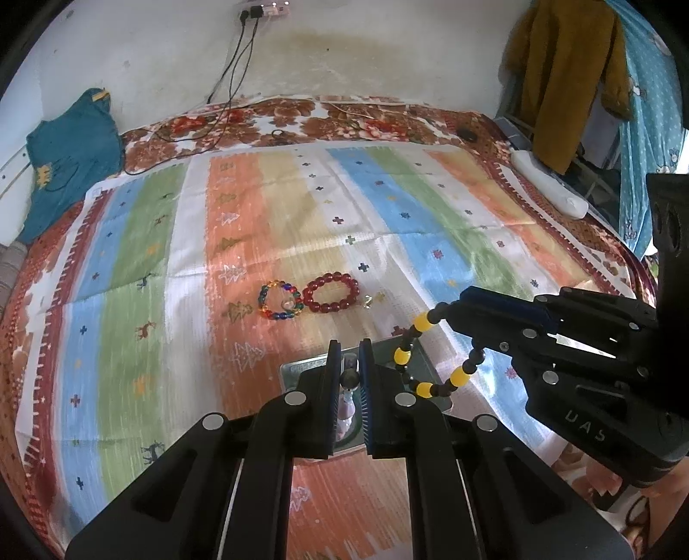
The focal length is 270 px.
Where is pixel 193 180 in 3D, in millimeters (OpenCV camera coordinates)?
(-349, -234, 489)

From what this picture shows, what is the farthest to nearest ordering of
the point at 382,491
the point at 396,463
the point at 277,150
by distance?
1. the point at 277,150
2. the point at 396,463
3. the point at 382,491

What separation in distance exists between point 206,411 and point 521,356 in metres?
0.281

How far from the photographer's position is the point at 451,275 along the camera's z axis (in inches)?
16.45

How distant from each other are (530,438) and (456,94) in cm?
131.1

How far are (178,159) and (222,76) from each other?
0.399 metres

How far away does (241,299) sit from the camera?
1.093 ft

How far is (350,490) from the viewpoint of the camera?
200 millimetres

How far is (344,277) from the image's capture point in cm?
37.8

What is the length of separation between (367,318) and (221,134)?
0.716 metres

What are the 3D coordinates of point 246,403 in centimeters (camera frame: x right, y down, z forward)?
(-10.8, 12.5, 24.4)

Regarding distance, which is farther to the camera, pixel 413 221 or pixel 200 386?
pixel 413 221

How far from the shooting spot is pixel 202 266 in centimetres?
35.4

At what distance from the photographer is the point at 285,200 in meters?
0.480

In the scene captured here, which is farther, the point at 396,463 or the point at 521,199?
the point at 521,199

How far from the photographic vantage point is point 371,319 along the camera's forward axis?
0.343 m

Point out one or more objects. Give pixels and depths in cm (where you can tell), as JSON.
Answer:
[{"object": "striped woven cloth", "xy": [431, 207], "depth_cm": 54.1}, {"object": "red glassy bracelet", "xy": [330, 292]}]

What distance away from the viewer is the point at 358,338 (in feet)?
1.064
